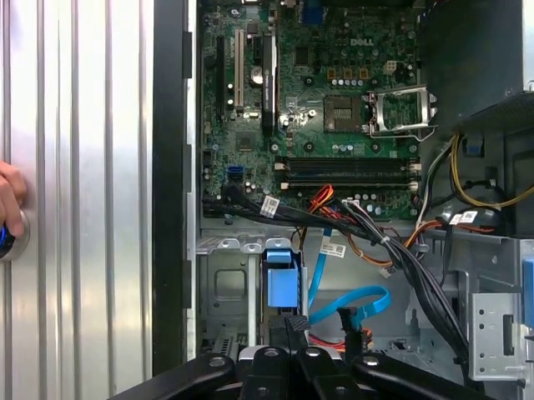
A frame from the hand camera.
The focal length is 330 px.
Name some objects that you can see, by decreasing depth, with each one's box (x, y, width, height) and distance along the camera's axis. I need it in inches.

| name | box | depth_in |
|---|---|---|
| green motherboard | [201, 0, 218, 220] | 14.7 |
| metal CPU socket bracket | [362, 85, 75, 57] | 14.6 |
| blue plastic latch | [268, 268, 31, 40] | 9.0 |
| blue plastic latch | [265, 250, 27, 14] | 8.9 |
| blue plastic latch | [523, 259, 11, 69] | 8.8 |

